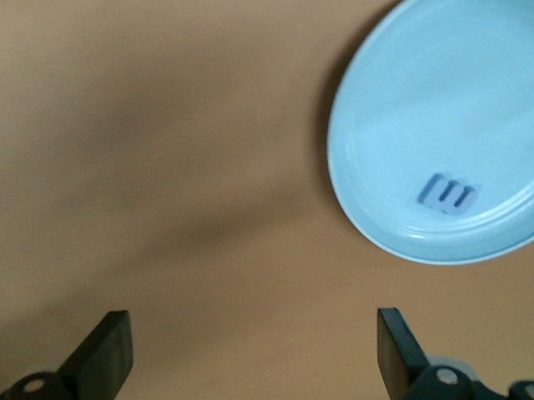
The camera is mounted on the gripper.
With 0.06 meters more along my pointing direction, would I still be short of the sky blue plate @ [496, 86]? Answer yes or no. yes
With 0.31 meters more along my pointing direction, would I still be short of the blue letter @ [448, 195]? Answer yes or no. no
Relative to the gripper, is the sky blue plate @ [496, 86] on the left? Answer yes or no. no
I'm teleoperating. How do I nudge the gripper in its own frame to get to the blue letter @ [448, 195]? right 12.8 centimeters, up 2.2 centimeters, forward 13.1 centimeters
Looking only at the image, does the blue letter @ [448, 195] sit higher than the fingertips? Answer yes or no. yes
